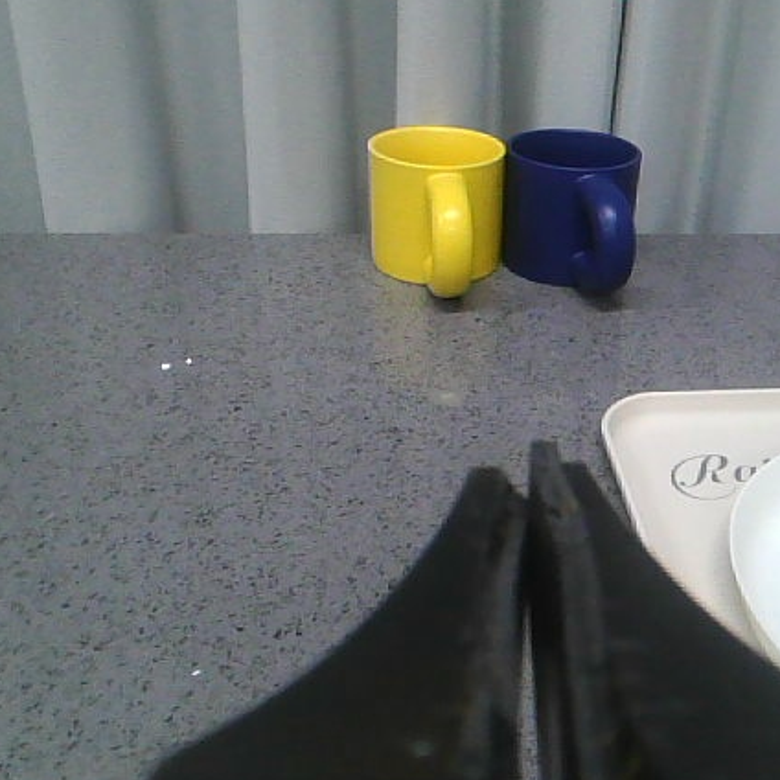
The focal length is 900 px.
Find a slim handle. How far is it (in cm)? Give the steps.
Location: (451, 263)
Opposite edges: (448, 173), (448, 297)
Size in the image = 297 − 173 = 124 px
Real size ≈ 7.4 cm
Distance = focal length × real size ÷ size in the image = 900 × 7.4 ÷ 124 = 53.7 cm
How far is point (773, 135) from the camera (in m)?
0.659
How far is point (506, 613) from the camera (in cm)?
8.7
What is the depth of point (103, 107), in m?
0.599
